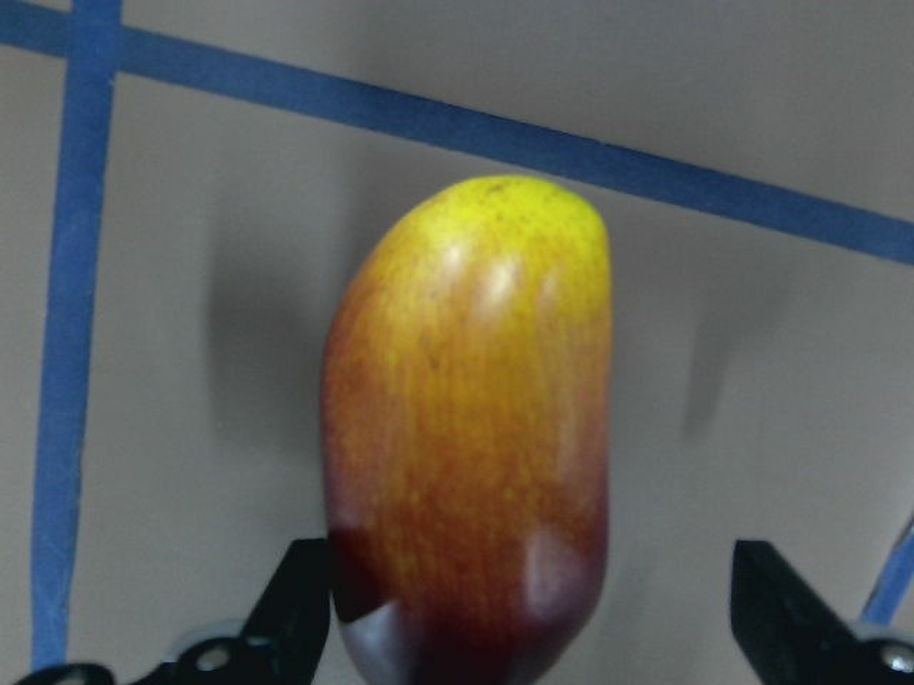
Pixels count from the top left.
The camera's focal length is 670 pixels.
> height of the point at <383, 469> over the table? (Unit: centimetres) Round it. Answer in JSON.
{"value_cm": 5}
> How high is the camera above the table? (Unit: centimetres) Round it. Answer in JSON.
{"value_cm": 17}
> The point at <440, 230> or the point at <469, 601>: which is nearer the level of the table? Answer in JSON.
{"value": "point at <440, 230>"}
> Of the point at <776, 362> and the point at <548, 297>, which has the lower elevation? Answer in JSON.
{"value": "point at <776, 362>"}
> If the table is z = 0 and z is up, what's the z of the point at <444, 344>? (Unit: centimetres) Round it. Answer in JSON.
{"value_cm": 5}
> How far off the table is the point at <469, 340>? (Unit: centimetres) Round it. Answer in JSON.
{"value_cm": 5}
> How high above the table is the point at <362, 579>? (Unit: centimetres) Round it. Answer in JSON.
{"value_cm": 5}
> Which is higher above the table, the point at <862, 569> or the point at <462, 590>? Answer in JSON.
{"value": "point at <462, 590>"}
